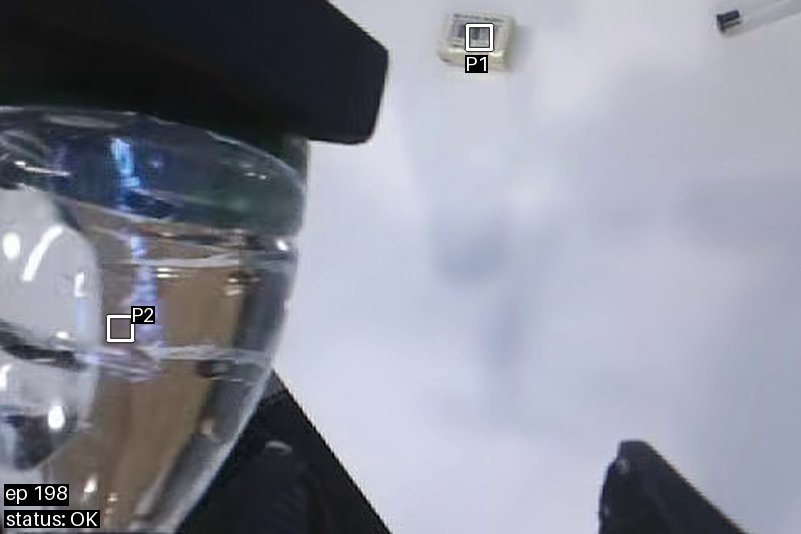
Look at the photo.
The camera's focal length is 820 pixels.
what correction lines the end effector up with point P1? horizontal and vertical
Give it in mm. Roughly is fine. right by 20 millimetres, then up by 24 millimetres
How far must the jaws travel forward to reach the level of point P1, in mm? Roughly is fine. 295 millimetres
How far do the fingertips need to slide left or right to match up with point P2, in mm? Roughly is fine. left by 51 millimetres
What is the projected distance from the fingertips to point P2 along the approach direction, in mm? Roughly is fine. 18 millimetres
